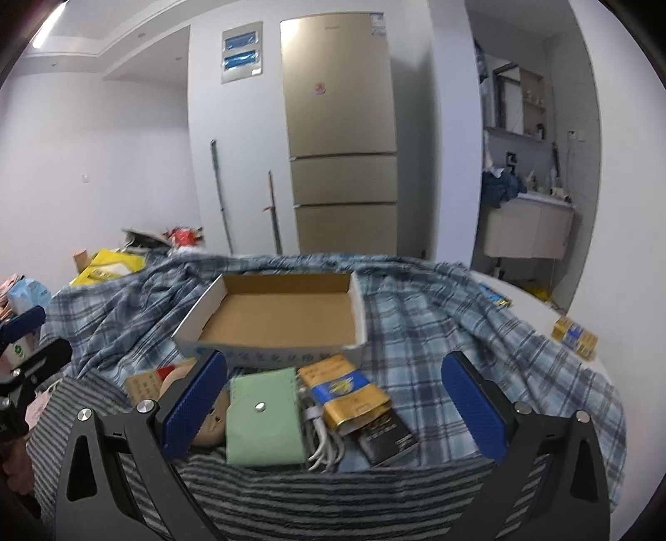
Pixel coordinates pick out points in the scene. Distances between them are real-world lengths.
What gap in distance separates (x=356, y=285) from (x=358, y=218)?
93.0cm

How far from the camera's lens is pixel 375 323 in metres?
0.367

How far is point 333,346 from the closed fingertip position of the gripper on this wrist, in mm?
144

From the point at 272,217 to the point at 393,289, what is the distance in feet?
3.922

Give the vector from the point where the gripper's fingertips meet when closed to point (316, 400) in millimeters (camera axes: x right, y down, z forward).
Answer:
(-16, 76, 86)

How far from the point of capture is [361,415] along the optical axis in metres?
0.189

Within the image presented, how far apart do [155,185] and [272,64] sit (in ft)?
7.234

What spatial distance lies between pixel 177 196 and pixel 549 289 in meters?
4.280

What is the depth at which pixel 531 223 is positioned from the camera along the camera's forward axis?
1.190 metres

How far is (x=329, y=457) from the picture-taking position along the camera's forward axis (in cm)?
18.1

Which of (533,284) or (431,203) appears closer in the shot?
(431,203)

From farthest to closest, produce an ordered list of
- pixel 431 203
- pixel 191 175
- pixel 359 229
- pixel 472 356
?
pixel 191 175
pixel 431 203
pixel 359 229
pixel 472 356

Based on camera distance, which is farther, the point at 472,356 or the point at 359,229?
the point at 359,229

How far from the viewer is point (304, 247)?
53.59 inches

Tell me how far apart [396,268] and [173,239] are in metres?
2.962

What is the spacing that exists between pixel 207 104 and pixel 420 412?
6.951 ft

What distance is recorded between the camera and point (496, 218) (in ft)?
4.025

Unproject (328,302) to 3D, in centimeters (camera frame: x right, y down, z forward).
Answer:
(-0.6, 4.0, 41.8)

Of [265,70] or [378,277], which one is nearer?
[378,277]

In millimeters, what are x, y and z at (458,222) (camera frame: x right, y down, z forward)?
(703, -309, 1278)

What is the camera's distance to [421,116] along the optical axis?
1.349 meters

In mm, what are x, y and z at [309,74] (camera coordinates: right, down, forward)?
(-105, -971, 936)

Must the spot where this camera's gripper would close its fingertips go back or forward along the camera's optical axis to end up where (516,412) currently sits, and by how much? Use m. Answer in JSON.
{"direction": "back", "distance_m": 0.071}

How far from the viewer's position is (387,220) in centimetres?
125.1

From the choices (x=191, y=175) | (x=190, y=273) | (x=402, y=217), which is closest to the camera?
(x=190, y=273)

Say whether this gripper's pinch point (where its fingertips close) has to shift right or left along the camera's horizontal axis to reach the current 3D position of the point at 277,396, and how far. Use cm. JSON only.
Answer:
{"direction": "left", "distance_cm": 5.2}

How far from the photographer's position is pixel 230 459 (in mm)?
164
